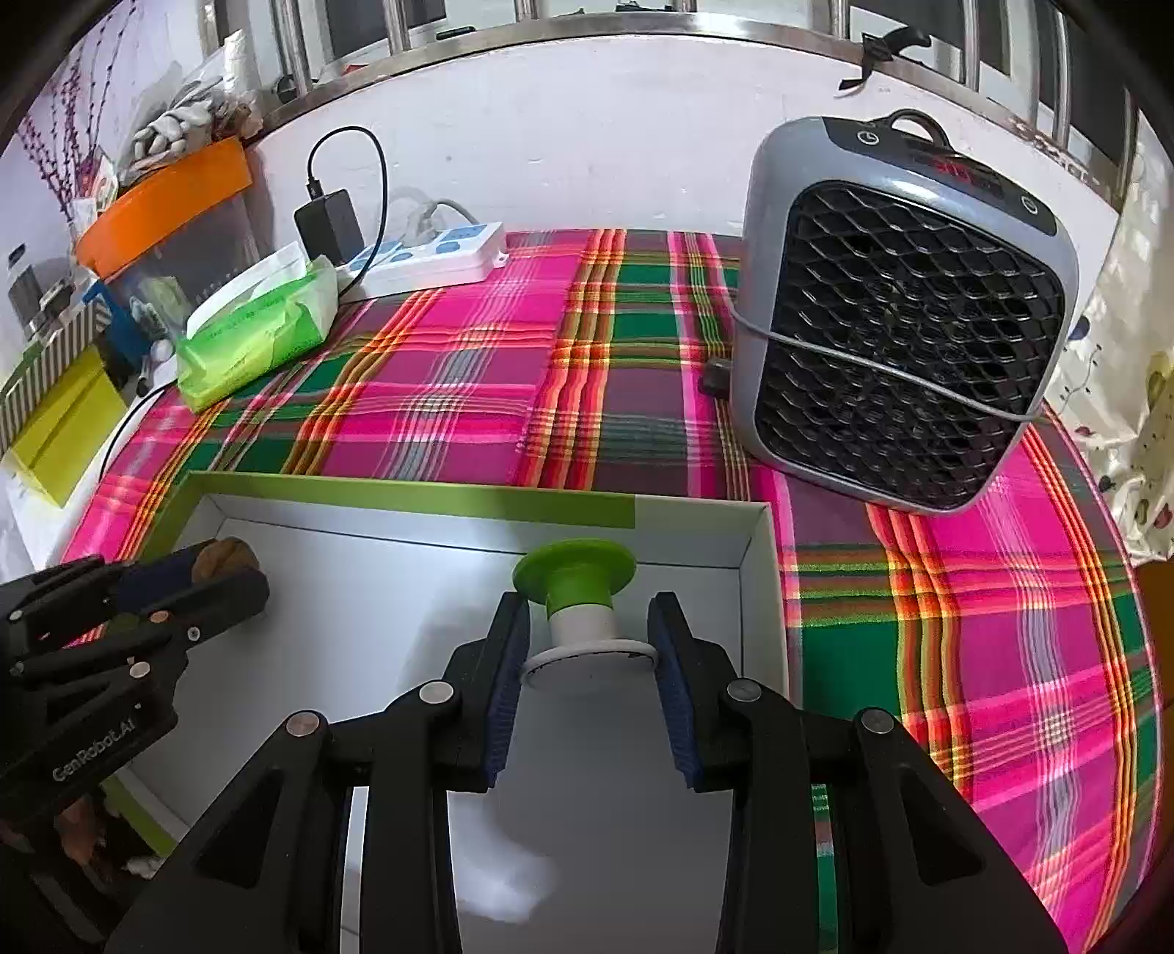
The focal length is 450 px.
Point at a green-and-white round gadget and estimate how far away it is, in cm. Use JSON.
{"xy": [572, 577], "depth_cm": 10.7}
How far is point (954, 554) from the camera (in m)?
0.135
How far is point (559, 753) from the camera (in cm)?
11.1
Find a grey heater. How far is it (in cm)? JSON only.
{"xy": [907, 289], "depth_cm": 9.0}
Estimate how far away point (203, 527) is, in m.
0.159
